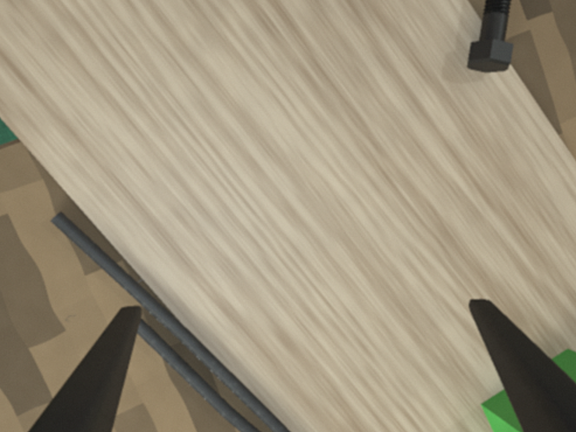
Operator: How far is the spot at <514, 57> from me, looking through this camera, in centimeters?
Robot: Around 25.7cm.
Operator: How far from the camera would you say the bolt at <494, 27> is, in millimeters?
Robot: Roughly 236mm.
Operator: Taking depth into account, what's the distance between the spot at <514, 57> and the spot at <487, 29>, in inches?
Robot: About 1.2in apart.
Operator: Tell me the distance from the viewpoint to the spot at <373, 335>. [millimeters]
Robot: Approximately 248mm.
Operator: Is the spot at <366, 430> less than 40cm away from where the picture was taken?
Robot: Yes
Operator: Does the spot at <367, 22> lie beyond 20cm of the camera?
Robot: Yes
